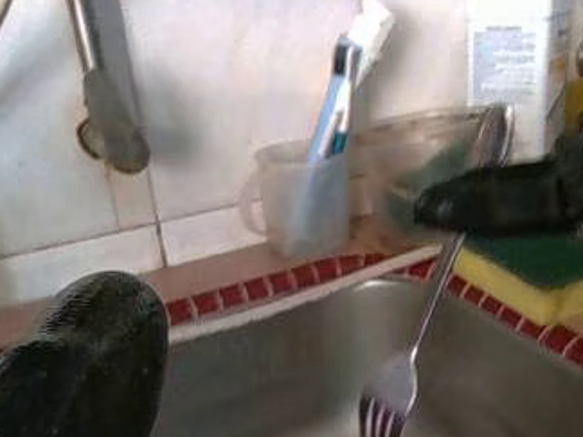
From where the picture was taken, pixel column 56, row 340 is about 78 mm away.
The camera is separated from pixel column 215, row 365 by 508 mm.
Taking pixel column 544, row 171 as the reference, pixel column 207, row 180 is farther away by 331 mm.
